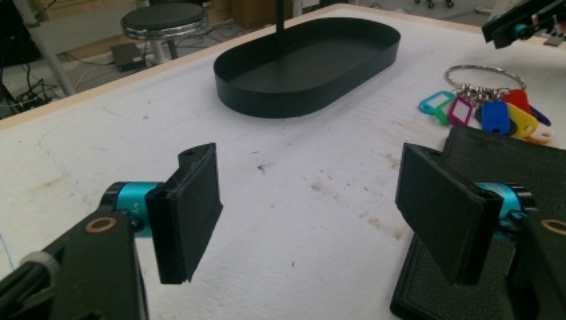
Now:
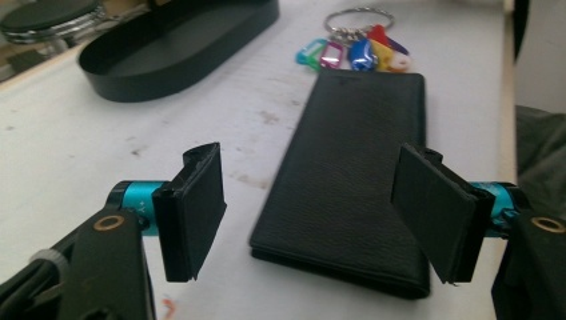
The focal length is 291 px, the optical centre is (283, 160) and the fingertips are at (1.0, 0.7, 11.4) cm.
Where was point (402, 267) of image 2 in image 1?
out of view
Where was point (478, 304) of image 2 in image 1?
out of view
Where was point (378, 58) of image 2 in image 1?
[516, 124]
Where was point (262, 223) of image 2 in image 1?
[412, 281]
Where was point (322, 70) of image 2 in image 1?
[450, 124]
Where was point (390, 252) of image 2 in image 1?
out of view
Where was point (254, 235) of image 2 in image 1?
[404, 292]
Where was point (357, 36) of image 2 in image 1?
[488, 96]
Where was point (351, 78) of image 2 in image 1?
[492, 141]
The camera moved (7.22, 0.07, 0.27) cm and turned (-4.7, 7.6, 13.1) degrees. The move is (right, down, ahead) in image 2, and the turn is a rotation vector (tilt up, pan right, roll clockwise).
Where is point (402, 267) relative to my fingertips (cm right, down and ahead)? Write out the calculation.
Same point in image 1: out of view, so can't triangulate
Depth ≈ 14.1 cm
Right of the camera = (x - centre x) × depth / focal length = (402 - 283) × 14.1 / 291 = 5.8 cm
Down from the camera = (y - centre y) × depth / focal length = (267 - 160) × 14.1 / 291 = 5.2 cm
Offset = (right, down, depth) - fingertips = (5.8, 5.2, 14.1) - (1.0, 0.7, 11.4) = (4.8, 4.5, 2.7) cm
Between the fingers? no
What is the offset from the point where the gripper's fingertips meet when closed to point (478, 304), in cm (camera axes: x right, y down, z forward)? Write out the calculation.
Same point in image 1: out of view, so can't triangulate
Depth ≈ 14.3 cm
Right of the camera ≈ 9.7 cm
Down from the camera ≈ 7.2 cm
Offset = (right, down, depth) - fingertips = (9.7, 7.2, 14.3) - (1.0, 0.7, 11.4) = (8.7, 6.5, 2.9) cm
Between the fingers? no
